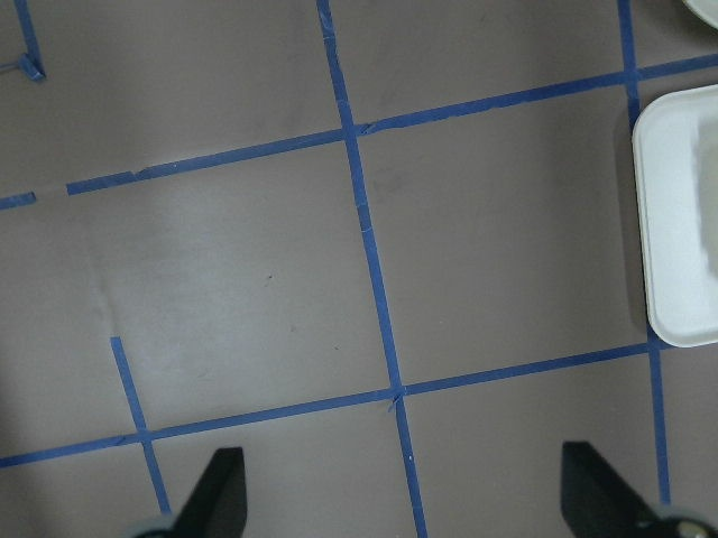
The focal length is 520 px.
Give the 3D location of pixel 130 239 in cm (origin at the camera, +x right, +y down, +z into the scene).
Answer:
(-20.8, -2.3, 45.9)

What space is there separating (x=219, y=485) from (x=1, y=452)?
512 millimetres

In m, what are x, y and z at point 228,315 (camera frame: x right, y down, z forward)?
(-0.125, 0.046, 0.472)

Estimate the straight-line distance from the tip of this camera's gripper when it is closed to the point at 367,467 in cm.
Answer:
36.8

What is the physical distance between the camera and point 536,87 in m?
0.432

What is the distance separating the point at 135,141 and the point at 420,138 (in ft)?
0.798

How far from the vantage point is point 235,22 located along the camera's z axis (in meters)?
0.424

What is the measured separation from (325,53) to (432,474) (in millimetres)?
398

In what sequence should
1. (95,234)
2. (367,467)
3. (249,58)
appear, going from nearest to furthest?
1. (249,58)
2. (95,234)
3. (367,467)

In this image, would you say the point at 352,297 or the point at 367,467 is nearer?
the point at 352,297

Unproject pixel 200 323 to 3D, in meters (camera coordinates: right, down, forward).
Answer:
(-0.151, 0.053, 0.474)

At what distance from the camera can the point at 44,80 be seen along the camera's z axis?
1.420ft

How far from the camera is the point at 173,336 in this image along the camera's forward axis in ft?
1.562

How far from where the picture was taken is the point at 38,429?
49.6 cm

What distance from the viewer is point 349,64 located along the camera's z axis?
43.0cm

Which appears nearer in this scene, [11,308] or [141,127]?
[141,127]

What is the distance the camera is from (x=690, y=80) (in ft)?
1.412

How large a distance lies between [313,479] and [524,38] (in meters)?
0.441

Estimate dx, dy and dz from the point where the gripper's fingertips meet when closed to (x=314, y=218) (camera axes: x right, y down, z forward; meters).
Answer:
(-0.056, -0.102, 0.295)

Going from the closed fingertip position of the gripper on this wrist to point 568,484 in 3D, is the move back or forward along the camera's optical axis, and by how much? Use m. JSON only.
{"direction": "back", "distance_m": 0.018}

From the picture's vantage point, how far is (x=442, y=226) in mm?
455

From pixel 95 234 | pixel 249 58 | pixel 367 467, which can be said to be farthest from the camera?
pixel 367 467

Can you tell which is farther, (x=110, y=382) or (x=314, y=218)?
(x=110, y=382)

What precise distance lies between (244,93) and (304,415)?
0.295 metres

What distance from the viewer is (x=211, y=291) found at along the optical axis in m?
0.468

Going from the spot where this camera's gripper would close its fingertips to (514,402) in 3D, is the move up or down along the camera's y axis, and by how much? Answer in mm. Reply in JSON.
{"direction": "down", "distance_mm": 69}

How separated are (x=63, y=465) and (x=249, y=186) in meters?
0.332
